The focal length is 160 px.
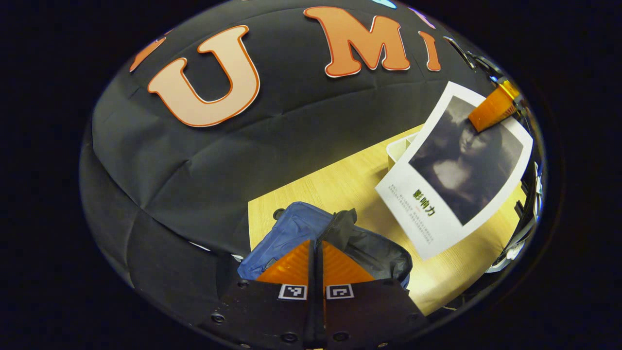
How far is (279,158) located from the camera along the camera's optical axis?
21.89 inches

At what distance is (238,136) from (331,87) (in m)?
0.331

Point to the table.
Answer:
[330, 184]

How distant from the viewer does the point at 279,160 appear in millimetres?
563

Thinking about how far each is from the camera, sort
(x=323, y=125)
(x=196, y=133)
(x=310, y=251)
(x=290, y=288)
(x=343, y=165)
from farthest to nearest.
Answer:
(x=343, y=165)
(x=323, y=125)
(x=196, y=133)
(x=310, y=251)
(x=290, y=288)

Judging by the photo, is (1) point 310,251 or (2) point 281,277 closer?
(2) point 281,277

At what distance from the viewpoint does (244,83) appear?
30.2 centimetres

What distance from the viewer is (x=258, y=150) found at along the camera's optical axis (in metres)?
0.498

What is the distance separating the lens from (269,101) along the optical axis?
377 millimetres

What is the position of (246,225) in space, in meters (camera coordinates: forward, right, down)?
(0.683, -0.306, 0.255)

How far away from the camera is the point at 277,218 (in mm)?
562

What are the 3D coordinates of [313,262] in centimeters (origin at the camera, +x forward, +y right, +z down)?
(9.9, 0.3, 7.0)

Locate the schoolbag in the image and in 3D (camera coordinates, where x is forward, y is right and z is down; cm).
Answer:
(301, 226), at (39.2, -2.1, 14.3)

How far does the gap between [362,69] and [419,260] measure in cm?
65.9

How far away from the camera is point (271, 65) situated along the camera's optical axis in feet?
0.934

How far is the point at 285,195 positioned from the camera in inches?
25.19

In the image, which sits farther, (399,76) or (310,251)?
(399,76)

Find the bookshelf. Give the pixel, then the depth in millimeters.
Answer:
(396,148), 393 millimeters

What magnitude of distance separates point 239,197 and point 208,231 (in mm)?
229

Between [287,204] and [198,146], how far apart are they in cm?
41.0
